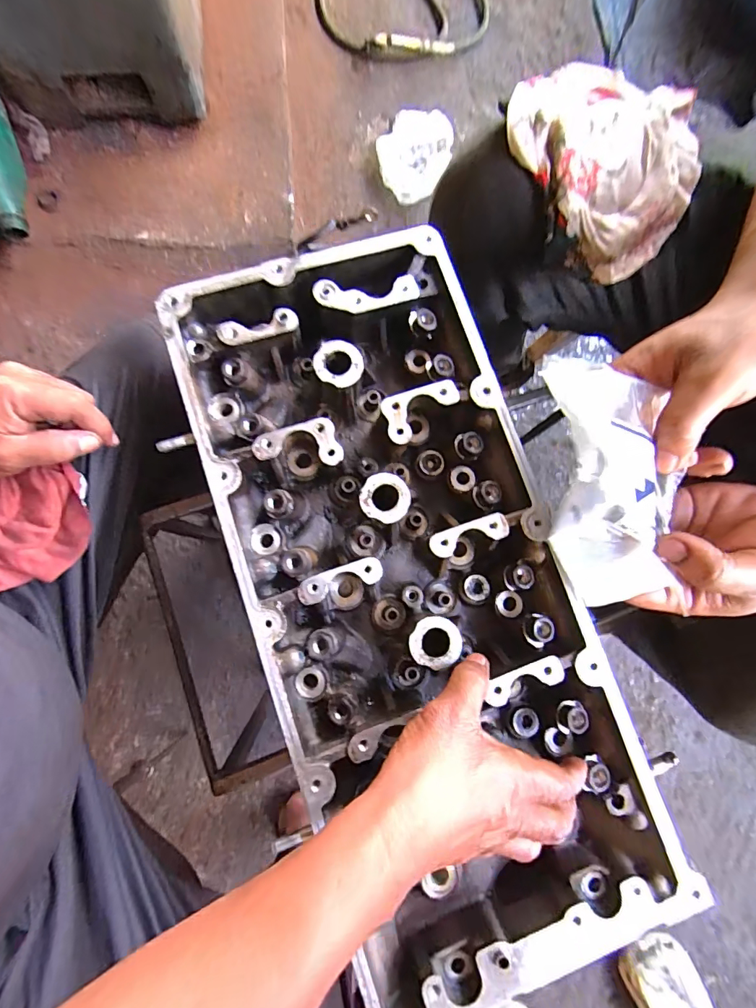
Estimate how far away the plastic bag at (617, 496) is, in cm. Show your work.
Endpoints: (603, 362), (616, 603)
Real size ~ 13.2 cm
Size in pixels = sqrt((616 - 603)**2 + (603 - 362)**2) = 241 px
Focal length ~ 450 px
Distance from the camera = focal length * real size / size in pixels = 450 * 13.2 / 241 = 24.6 cm
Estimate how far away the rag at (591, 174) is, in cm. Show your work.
Endpoints: (602, 66), (603, 286)
Real size ~ 17.6 cm
Size in pixels = sqrt((603 - 602)**2 + (286 - 66)**2) = 220 px
Distance from the camera = focal length * real size / size in pixels = 450 * 17.6 / 220 = 36.0 cm
